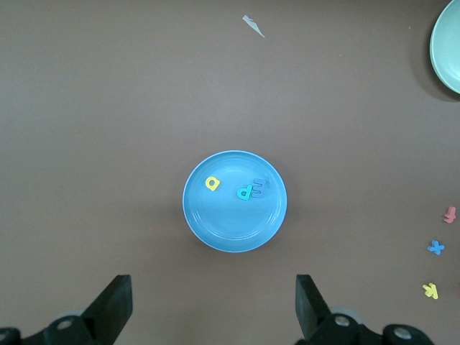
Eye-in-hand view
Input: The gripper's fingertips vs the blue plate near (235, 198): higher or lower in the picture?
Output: The gripper's fingertips are lower in the picture.
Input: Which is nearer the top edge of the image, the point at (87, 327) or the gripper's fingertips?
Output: The gripper's fingertips are nearer the top of the image than the point at (87, 327).
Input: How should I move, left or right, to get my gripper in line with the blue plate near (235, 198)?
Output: My answer: right.
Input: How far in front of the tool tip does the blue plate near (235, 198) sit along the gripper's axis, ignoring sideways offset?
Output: 38.3 centimeters ahead.
